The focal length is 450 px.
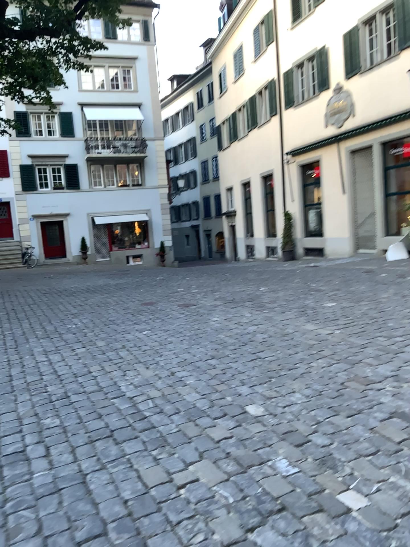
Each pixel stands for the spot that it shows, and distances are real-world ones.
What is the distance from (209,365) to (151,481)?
5.85 ft

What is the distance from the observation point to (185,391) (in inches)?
136

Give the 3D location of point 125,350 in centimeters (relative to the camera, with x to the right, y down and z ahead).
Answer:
(-79, 84, 463)

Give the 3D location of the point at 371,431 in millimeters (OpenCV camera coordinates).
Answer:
(975, 954, 2645)

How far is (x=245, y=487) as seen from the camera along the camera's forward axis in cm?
219

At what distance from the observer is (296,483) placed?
2193 mm

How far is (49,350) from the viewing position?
4719 millimetres

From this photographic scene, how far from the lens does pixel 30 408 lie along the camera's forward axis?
3.31 meters

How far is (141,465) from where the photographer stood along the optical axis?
244 cm

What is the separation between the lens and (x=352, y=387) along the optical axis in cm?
334

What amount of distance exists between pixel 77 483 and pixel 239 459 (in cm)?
85

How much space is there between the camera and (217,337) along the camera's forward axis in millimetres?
4969

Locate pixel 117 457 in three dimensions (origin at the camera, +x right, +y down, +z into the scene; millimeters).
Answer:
(-483, 1058, 2537)

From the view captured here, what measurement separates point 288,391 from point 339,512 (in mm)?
1391

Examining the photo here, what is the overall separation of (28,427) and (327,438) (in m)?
1.91

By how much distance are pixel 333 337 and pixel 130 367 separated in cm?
208

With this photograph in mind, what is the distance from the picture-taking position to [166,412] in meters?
3.09
